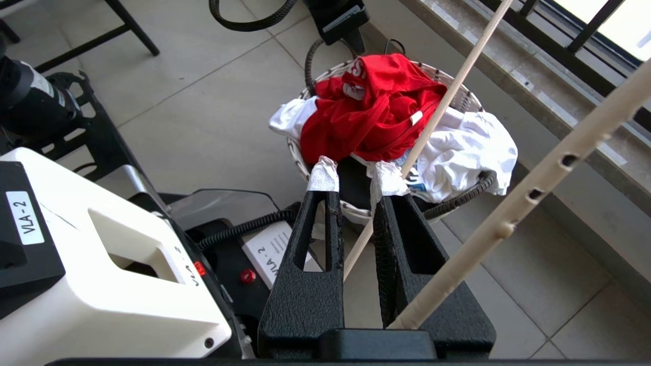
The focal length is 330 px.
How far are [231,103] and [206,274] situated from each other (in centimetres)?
65.7

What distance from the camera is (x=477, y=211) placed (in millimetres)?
878

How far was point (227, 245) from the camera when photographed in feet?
2.111

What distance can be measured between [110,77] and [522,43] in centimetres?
124.7

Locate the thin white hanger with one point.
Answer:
[534, 198]

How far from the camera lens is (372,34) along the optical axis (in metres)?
1.060

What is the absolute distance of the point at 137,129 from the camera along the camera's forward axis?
3.452 ft

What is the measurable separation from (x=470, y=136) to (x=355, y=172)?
0.206 meters

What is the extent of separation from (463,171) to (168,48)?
109.8 centimetres

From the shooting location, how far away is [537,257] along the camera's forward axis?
82.4 centimetres

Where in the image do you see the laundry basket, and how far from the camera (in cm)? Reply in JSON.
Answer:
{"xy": [296, 155], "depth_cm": 61.5}

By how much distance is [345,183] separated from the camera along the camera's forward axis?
0.605 m

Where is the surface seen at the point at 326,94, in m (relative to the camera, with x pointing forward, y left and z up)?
(0.621, 0.003, 0.165)

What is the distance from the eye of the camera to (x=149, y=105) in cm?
108.2

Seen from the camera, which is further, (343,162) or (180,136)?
(180,136)

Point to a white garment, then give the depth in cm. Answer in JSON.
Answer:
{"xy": [463, 148], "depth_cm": 56.5}

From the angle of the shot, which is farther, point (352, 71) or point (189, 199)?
point (189, 199)

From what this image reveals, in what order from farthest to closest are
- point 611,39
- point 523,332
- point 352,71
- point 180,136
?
point 180,136, point 523,332, point 611,39, point 352,71

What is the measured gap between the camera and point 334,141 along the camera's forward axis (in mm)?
596

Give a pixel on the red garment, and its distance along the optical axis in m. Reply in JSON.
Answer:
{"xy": [371, 107], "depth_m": 0.527}

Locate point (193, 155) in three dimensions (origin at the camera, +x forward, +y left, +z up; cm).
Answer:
(100.5, 40.7, 8.3)
